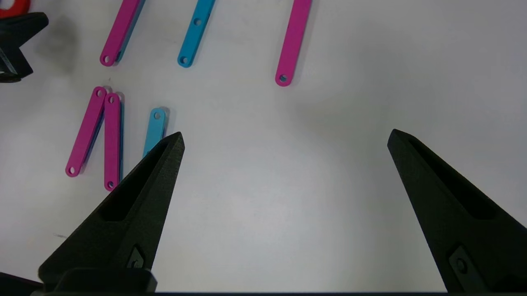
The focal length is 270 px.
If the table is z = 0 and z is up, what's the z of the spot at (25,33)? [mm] ~55mm.
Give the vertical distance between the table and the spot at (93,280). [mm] ~260mm.
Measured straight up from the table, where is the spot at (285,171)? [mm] ~0mm.
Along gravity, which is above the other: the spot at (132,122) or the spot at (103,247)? The spot at (103,247).
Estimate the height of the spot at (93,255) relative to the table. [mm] ~254mm.
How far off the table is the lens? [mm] ~322mm.
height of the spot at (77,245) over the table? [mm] ~252mm.
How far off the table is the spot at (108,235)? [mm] ~247mm.
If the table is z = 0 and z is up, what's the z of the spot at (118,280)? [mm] ~258mm.
